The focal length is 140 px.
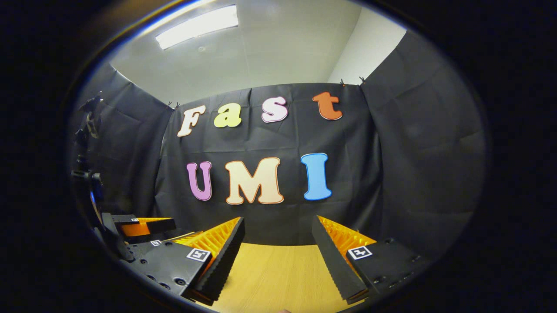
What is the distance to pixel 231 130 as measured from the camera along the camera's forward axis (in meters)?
0.99

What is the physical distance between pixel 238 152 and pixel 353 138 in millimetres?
798

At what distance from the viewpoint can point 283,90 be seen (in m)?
1.04

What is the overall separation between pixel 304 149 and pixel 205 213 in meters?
0.88

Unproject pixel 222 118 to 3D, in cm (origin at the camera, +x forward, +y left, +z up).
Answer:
(104.2, 46.3, 40.4)

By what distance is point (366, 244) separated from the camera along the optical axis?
2.83 inches

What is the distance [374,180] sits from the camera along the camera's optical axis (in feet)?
2.45

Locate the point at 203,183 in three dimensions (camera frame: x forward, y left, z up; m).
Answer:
(0.899, 0.547, -0.191)

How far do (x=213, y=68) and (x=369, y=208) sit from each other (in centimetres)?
307.2

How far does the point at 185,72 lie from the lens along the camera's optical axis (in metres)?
1.67

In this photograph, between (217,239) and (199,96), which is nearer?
(217,239)

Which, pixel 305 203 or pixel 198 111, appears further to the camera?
pixel 198 111

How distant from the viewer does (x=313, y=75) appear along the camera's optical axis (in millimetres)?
2103

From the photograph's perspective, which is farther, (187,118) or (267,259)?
(187,118)

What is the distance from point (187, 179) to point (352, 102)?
1497mm

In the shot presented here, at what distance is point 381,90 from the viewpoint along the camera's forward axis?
0.67 m

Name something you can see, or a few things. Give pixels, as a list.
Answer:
- clamp (87, 174)
- bare table (270, 271)
- ceiling light (198, 26)

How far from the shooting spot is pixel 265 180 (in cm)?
86.1
